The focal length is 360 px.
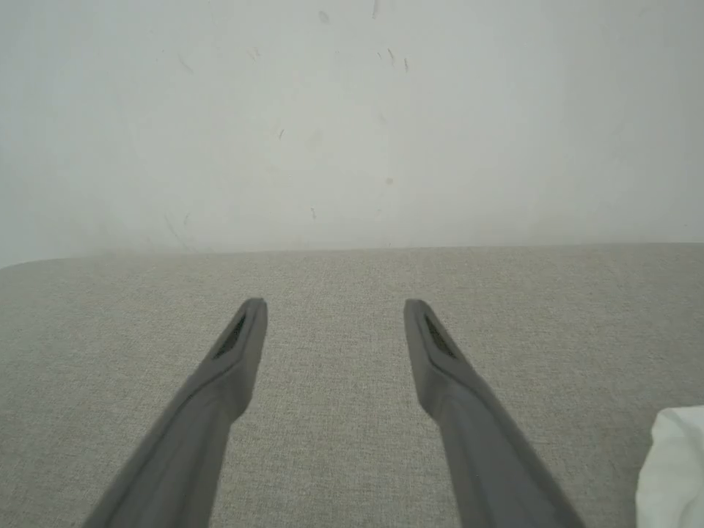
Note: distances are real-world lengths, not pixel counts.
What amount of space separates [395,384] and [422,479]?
0.07 meters

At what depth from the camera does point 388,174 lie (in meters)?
0.54

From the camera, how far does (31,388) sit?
0.962 feet

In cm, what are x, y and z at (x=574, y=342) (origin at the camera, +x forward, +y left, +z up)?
(27.8, -17.1, -6.1)

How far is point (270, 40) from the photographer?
46.5 cm

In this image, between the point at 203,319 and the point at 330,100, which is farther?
the point at 330,100

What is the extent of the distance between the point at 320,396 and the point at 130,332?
0.22 meters

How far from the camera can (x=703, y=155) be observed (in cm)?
49.5

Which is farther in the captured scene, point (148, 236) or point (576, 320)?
point (148, 236)

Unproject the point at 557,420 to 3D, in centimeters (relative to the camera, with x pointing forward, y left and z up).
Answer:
(22.1, -12.8, -9.8)

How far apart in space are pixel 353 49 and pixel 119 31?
30.1cm

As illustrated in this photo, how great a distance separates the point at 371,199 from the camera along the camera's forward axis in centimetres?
56.2

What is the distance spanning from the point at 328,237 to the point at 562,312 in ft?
1.21

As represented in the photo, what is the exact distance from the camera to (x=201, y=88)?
49.6cm

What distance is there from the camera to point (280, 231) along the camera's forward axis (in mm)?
596

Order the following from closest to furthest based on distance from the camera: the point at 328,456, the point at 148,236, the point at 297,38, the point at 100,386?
the point at 328,456 → the point at 100,386 → the point at 297,38 → the point at 148,236

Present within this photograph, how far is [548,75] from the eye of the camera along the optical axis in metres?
0.47

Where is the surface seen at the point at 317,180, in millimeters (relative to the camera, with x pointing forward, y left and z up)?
(551, 53, 125)

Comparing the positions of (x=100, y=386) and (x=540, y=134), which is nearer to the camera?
(x=100, y=386)

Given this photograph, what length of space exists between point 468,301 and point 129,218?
55.8cm

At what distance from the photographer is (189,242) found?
0.61 meters

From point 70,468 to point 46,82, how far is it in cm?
53.9

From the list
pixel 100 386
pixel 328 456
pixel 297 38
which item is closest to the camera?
pixel 328 456
